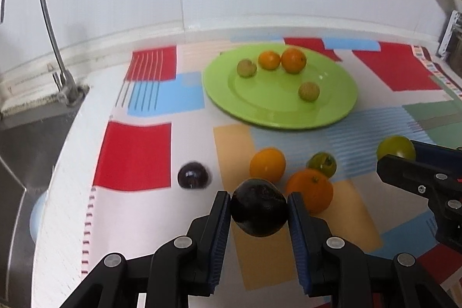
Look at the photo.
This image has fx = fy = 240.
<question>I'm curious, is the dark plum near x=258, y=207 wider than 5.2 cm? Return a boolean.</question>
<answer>false</answer>
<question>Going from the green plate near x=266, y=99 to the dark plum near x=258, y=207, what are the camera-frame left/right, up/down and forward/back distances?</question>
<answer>left: 1.1 cm; down: 8.1 cm; back: 20.5 cm</answer>
